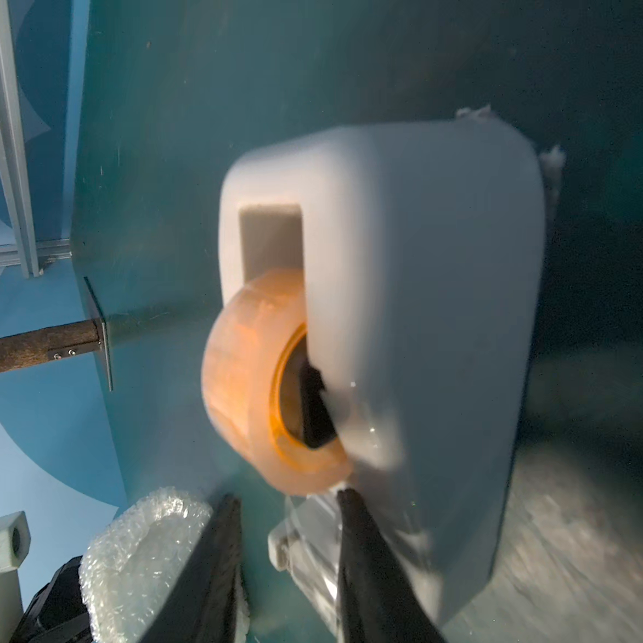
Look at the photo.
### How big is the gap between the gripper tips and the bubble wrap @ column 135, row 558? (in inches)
7.8

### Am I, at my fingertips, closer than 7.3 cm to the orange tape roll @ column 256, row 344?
yes

